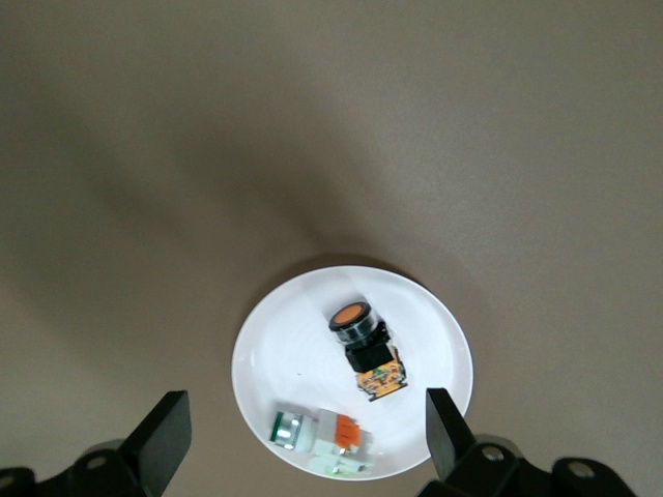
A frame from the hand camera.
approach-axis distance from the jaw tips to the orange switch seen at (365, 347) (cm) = 12.2
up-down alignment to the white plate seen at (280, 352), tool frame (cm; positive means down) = 4.1
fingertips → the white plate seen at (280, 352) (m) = 0.163
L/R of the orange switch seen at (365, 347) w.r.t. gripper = right
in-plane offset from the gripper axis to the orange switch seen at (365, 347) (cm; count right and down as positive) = [3.4, 2.5]
